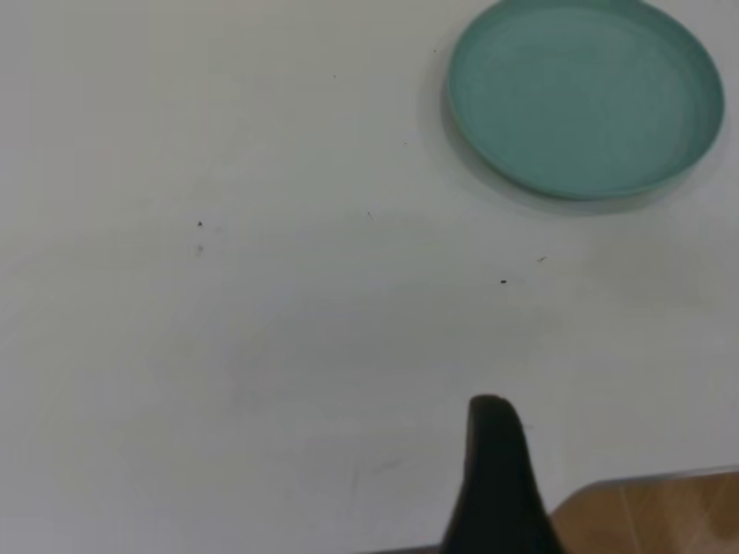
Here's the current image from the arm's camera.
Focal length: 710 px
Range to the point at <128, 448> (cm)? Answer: The camera is 42.0 cm from the point at <128, 448>.
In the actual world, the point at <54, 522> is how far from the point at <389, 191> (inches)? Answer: I'd say 11.6 in.
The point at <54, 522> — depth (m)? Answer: I'd say 0.402 m.
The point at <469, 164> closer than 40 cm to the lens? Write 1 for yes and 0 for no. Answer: 0
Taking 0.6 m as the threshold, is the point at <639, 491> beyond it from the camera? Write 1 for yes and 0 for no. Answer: 0
